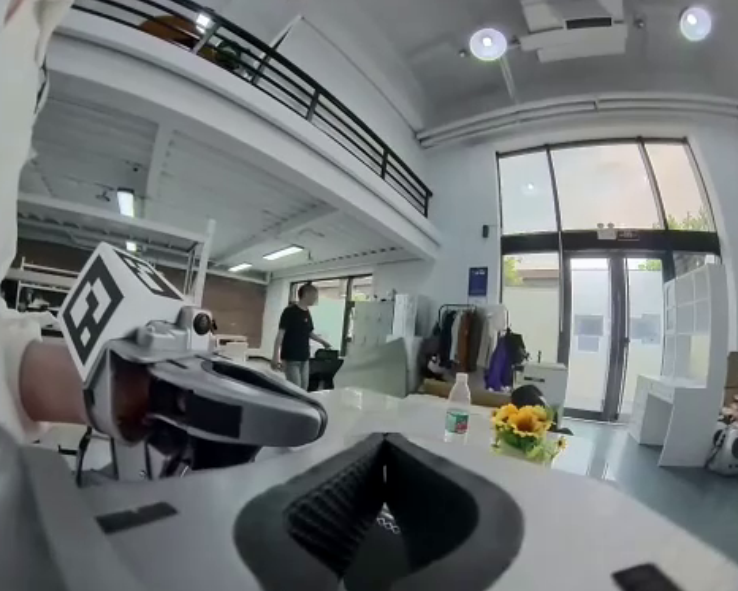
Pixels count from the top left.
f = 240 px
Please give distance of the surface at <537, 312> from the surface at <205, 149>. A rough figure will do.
Straight line: 186 in.

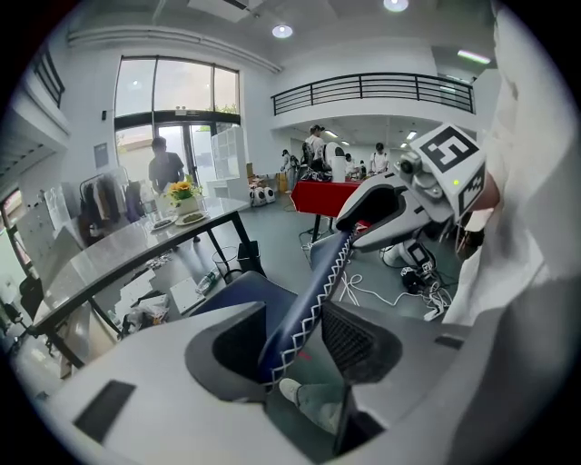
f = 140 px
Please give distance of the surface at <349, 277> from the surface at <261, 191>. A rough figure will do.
Straight line: 121 in.

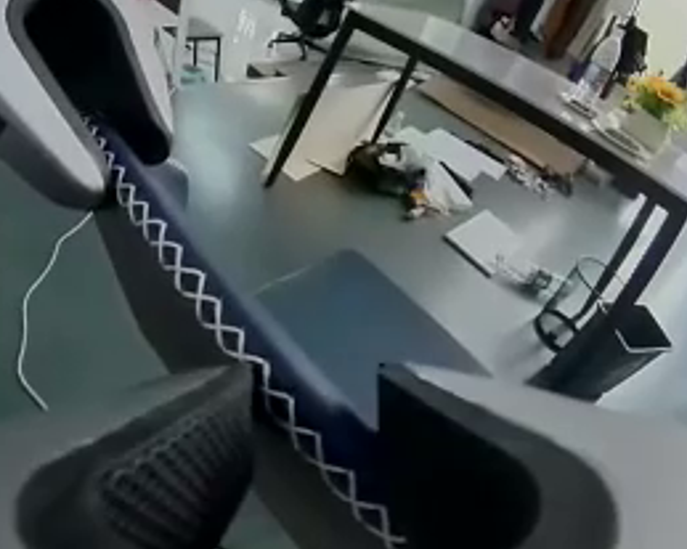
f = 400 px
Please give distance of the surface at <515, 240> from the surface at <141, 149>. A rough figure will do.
Straight line: 74 in.

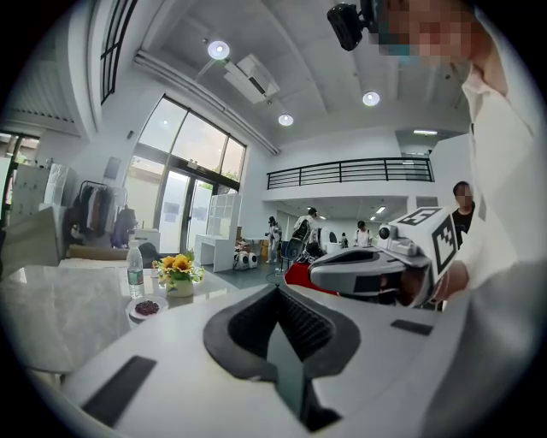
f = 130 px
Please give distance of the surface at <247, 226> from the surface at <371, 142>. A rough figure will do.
Straight line: 224 in.

